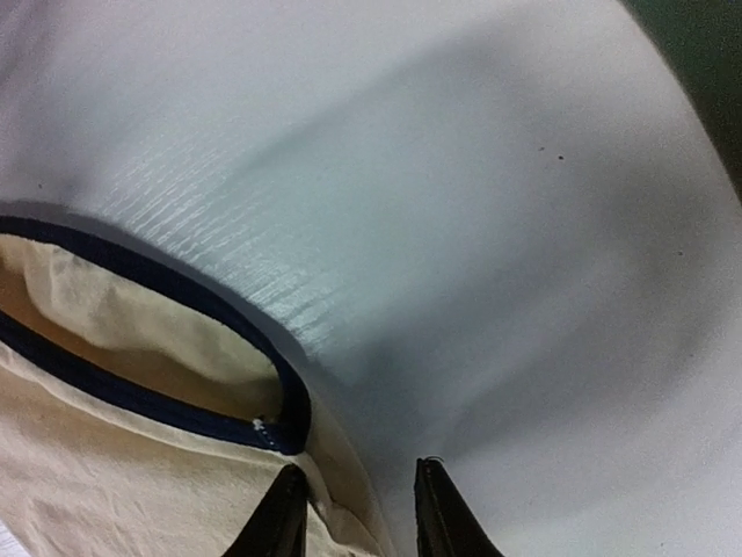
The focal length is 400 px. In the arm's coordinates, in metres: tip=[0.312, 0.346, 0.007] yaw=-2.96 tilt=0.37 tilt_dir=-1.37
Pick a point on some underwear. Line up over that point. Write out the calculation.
Underwear: at (116, 464)
Going straight down, the gripper lands at: (360, 468)
Gap right in the image ≈ -0.071 m
Gap up in the image ≈ -0.001 m
Image right, in the arm's axes = (cos(yaw), sin(yaw)) = (cos(-2.96), sin(-2.96)) = (-0.984, -0.181)
Image up, in the arm's axes = (-sin(yaw), cos(yaw)) = (0.181, -0.984)
Move = gap right · image right + gap up · image up = -0.071 · (-0.984, -0.181) + (-0.001) · (0.181, -0.984) = (0.070, 0.014) m
Goal = tip + move = (0.312, 0.346) + (0.070, 0.014) = (0.382, 0.360) m
Distance to move = √(0.070² + 0.014²) = 0.071 m
Lined up already (within 0.02 m)? 0.071 ≥ 0.02, so no
